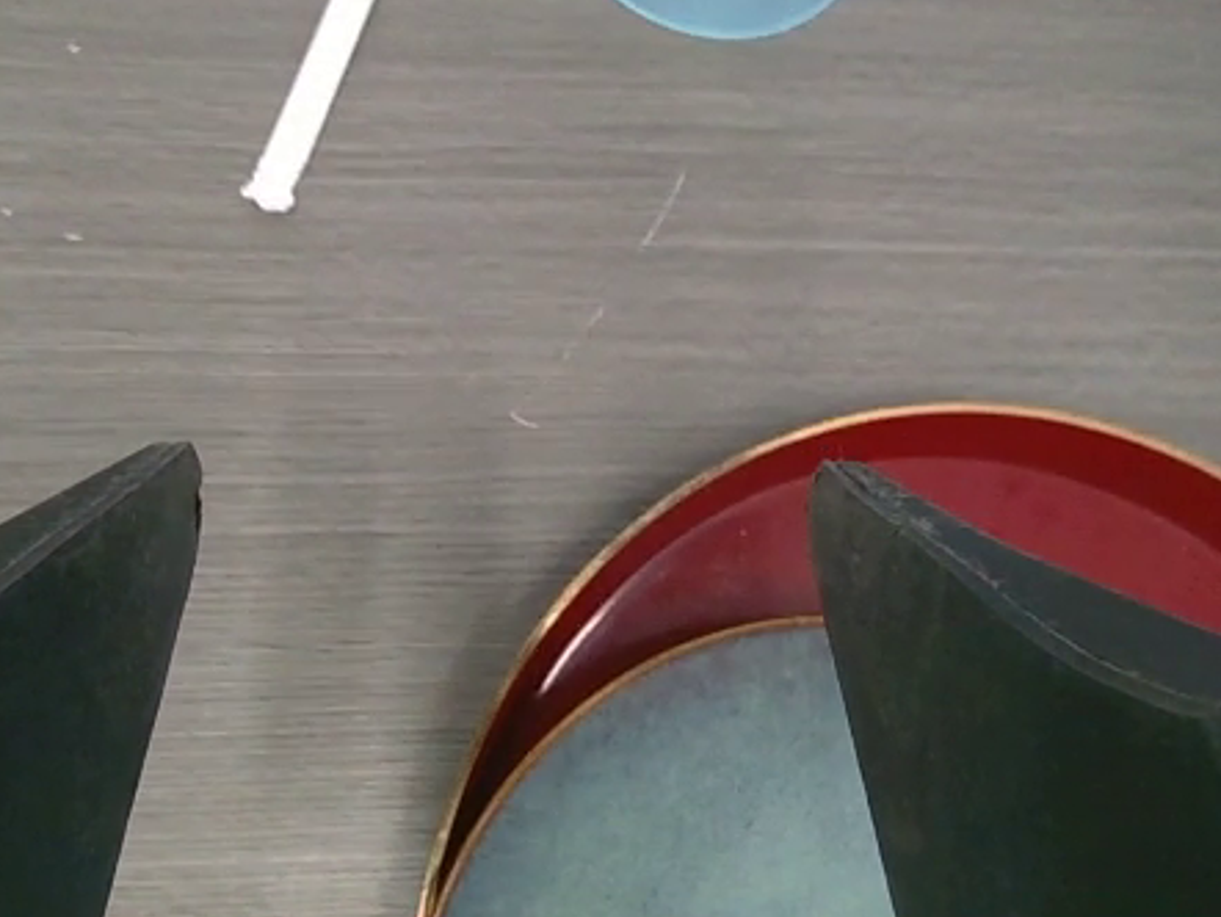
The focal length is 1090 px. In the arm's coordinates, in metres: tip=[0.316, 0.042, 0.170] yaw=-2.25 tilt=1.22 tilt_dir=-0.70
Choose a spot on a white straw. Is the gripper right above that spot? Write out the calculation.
White straw: pixel (296, 133)
Where the gripper would land: (473, 617)
Error right in the picture ≈ -0.058 m
Error up in the picture ≈ 0.143 m
Picture right, in the arm's axes = (cos(yaw), sin(yaw)) = (cos(-2.25), sin(-2.25)) = (-0.628, -0.778)
Picture up, in the arm's axes = (-sin(yaw), cos(yaw)) = (0.778, -0.628)
Move = error right * picture right + error up * picture up = -0.058 * (-0.628, -0.778) + 0.143 * (0.778, -0.628) = (0.148, -0.045) m
Target = tip + move = (0.316, 0.042) + (0.148, -0.045) = (0.464, -0.003) m
Distance to move = sqrt(0.148^2 + (-0.045)^2) = 0.155 m
Lined up (within 0.02 m)? 0.155 >= 0.02, so no
